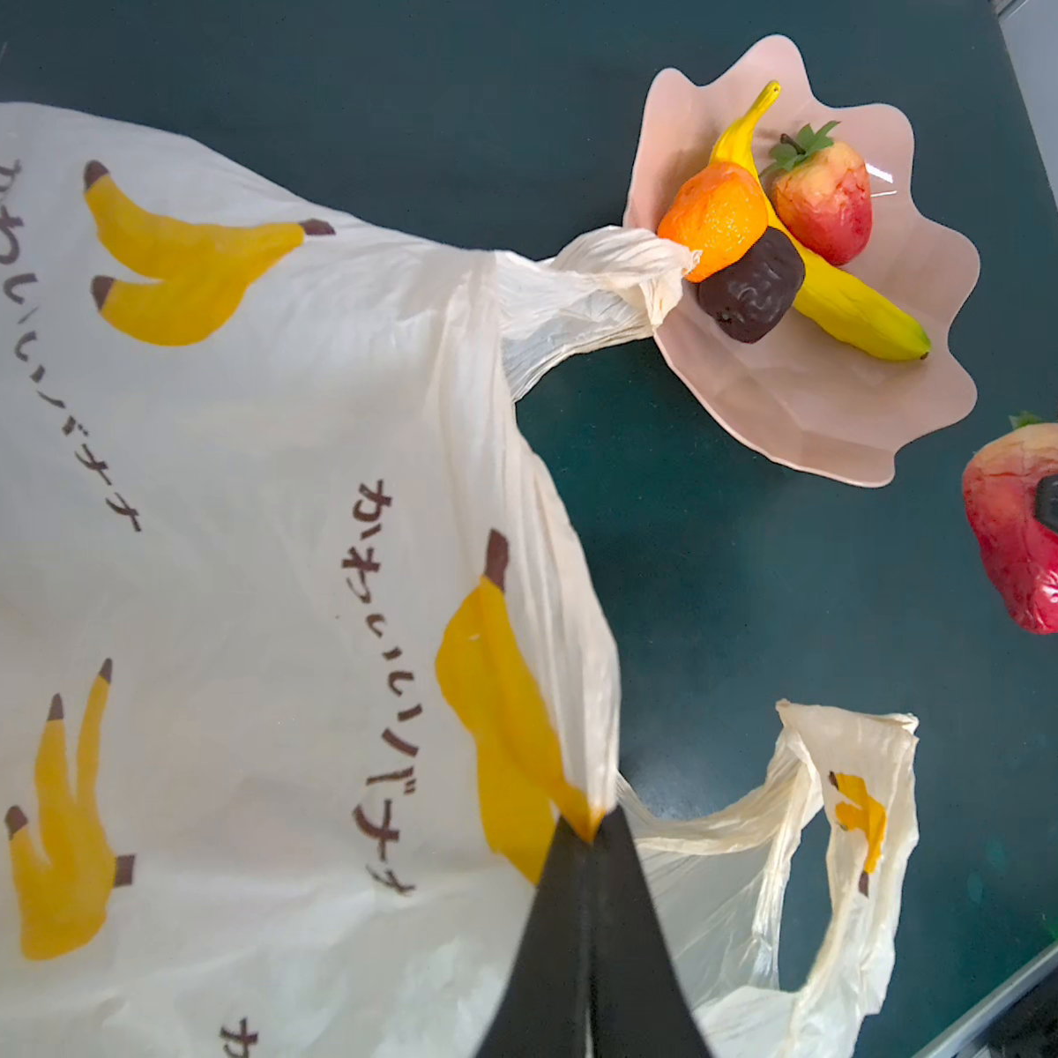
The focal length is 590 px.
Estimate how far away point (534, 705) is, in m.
0.10
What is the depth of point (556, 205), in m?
0.36
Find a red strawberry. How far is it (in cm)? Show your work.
Location: (1039, 570)
Edge pixels: (1013, 617), (1045, 422)
Apparent span = sqrt((1045 - 1013)^2 + (617 - 422)^2) = 198 px
True span ≈ 6.9 cm
Depth = focal length * true span / apparent span = 590 * 6.9 / 198 = 20.6 cm
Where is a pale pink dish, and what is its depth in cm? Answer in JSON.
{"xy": [828, 409], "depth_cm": 37.2}
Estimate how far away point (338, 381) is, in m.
0.12
